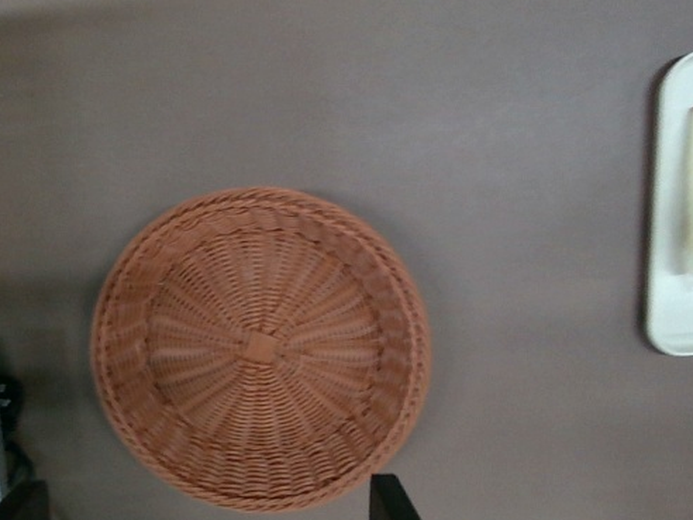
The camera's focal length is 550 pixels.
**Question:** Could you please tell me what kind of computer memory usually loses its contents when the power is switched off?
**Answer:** RAM (volatile memory)

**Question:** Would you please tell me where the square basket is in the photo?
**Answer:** The basket in the photo is round rather than square, and it sits left of centre towards the bottom.

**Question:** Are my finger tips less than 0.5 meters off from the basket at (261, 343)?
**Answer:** Yep

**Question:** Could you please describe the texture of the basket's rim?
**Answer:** The rim has a braided, rope-like weave.

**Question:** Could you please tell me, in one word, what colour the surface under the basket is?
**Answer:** Grey

